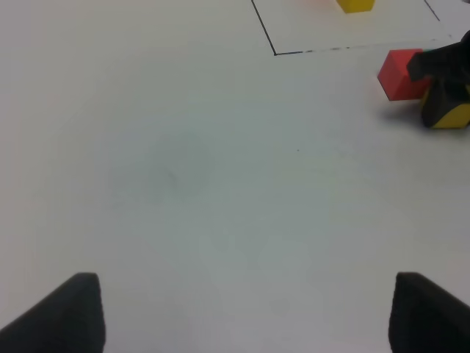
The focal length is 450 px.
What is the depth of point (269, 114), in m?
0.456
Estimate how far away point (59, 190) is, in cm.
38.9
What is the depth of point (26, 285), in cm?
33.8
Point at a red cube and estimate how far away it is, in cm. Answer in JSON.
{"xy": [399, 73], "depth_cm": 45.9}
